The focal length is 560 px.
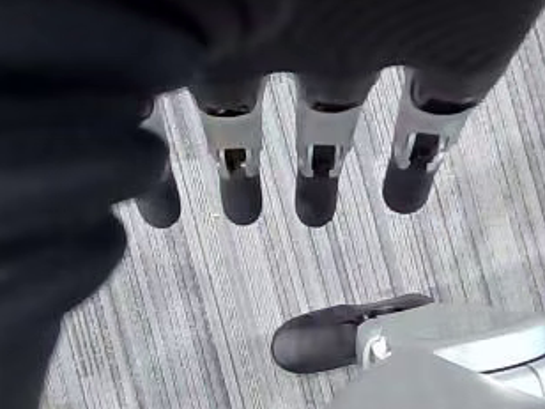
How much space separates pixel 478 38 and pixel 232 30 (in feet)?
0.147

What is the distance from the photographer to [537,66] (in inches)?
24.77

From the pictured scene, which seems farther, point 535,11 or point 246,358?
point 246,358

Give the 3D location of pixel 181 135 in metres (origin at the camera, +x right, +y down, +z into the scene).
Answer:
(-0.105, -0.077, 0.643)

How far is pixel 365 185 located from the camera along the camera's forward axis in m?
0.634

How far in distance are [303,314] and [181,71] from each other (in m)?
0.580

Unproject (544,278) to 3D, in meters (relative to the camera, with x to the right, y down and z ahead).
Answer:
(0.287, 0.081, 0.611)

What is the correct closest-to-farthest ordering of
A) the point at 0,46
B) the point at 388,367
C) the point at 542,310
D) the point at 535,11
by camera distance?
the point at 0,46
the point at 535,11
the point at 388,367
the point at 542,310

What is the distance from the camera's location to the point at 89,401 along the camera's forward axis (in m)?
0.644

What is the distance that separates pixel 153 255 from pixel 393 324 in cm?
35.7

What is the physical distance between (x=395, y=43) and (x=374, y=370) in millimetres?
163

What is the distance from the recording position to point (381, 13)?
0.262 feet

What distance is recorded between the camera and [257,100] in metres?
0.153

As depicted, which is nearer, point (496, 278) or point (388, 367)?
point (388, 367)

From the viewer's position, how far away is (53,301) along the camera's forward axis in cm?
6.0

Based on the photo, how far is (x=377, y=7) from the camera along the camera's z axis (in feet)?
0.257

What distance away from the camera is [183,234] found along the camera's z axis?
639mm

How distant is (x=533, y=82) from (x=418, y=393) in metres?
0.534

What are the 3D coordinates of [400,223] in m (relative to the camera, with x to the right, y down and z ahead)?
(0.140, 0.023, 0.628)

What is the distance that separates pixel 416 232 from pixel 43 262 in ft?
1.970

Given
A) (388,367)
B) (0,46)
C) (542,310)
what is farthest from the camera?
(542,310)

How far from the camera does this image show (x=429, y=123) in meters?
0.150

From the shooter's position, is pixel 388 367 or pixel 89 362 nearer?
pixel 388 367
